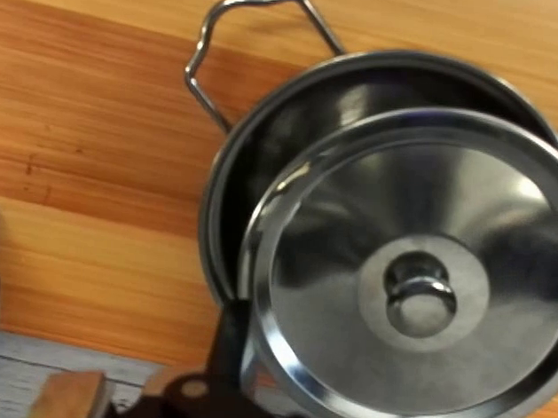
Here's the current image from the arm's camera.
Can you estimate how wide the round knob actually is?

1.5 centimeters

The round knob — depth?

15.2 centimeters

